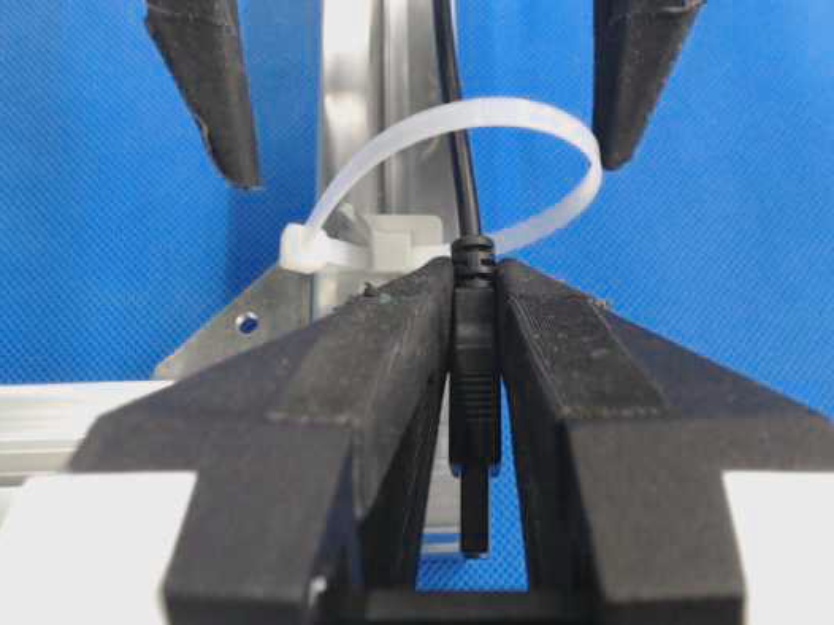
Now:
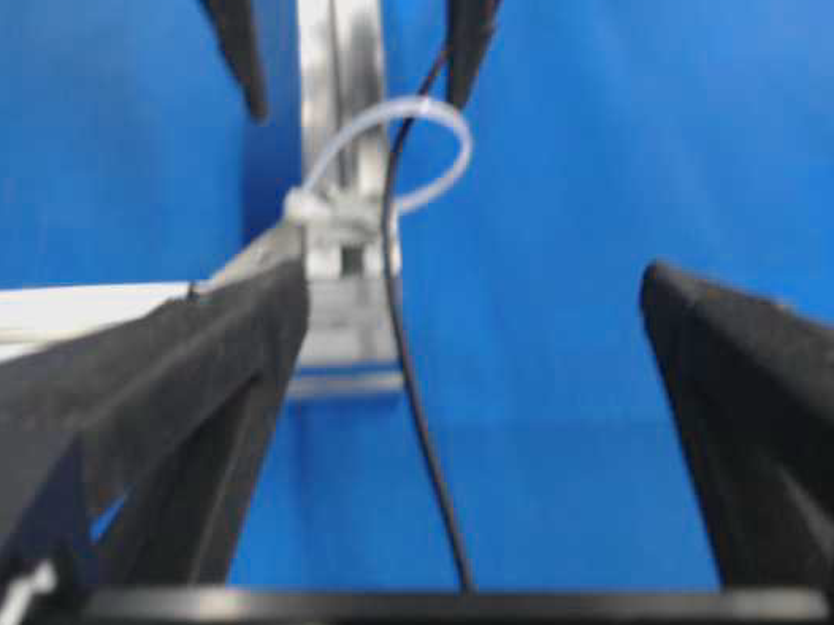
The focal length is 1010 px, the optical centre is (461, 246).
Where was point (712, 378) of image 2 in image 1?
on the gripper
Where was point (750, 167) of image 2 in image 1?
out of view
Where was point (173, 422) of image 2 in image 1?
on the gripper
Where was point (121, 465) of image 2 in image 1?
on the gripper
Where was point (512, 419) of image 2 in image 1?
hidden
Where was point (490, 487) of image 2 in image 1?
out of view
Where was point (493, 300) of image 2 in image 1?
hidden
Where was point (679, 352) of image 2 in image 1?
on the gripper
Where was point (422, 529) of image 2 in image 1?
out of view
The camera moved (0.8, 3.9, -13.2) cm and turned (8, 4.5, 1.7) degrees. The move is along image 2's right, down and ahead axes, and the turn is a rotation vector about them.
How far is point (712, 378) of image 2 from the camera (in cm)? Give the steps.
Match in image 1: it moves with the camera, so can't triangulate
Estimated depth ≈ 12.1 cm
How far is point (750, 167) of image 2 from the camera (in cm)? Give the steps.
Match in image 1: out of view, so can't triangulate
Estimated depth ≈ 38.9 cm
